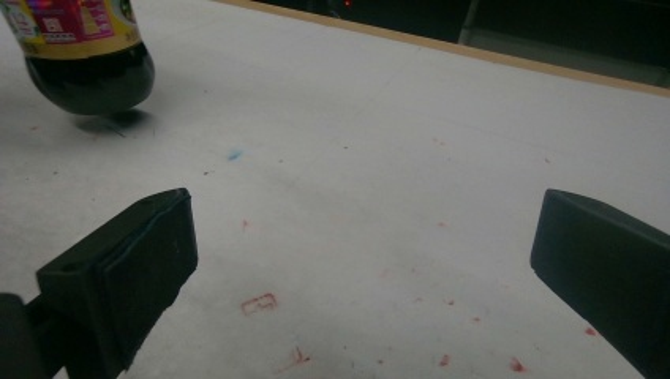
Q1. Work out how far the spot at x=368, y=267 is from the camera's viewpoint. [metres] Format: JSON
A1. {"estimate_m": 0.161}

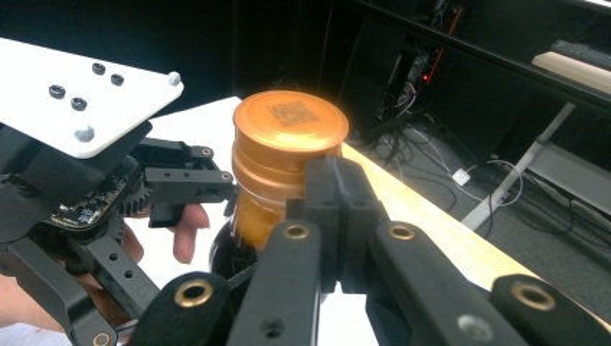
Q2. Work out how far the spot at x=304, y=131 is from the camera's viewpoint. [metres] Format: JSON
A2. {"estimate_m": 0.099}

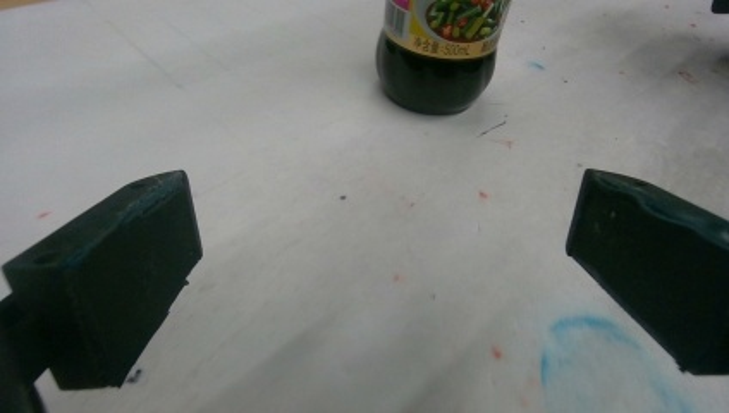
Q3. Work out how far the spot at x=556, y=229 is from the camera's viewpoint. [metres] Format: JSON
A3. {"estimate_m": 0.210}

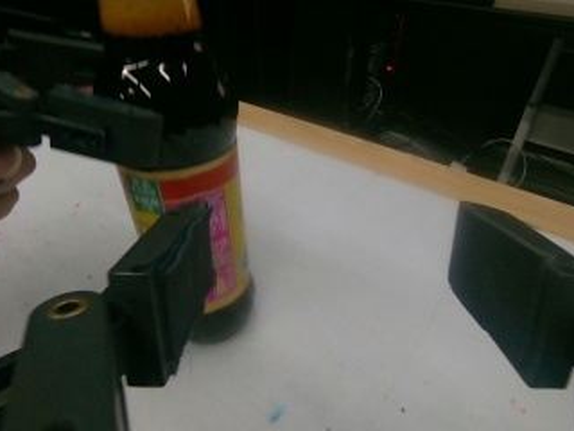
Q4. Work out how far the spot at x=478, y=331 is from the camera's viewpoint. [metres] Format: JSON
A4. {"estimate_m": 0.262}

